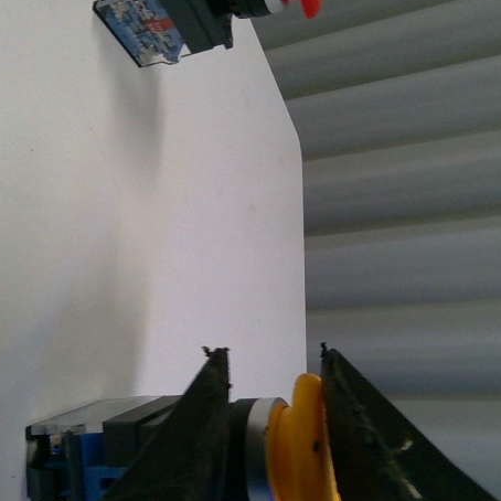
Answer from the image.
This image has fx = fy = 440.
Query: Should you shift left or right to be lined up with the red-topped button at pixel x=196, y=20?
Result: left
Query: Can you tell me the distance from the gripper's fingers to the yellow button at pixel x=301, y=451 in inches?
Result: 0.9
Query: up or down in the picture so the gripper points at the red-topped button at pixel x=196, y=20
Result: up
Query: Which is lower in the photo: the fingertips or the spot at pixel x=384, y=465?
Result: the spot at pixel x=384, y=465
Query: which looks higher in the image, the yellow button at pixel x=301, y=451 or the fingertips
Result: the fingertips
